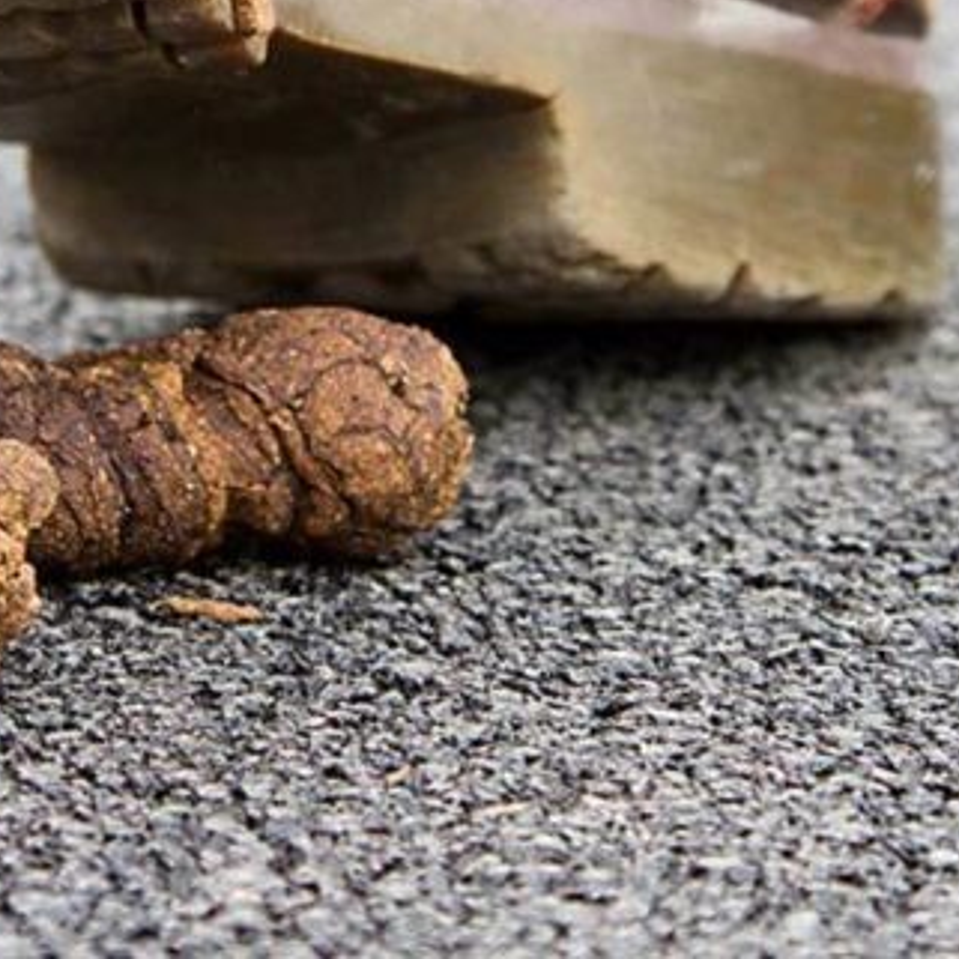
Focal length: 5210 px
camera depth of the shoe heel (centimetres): 65.3
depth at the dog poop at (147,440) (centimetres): 59.7
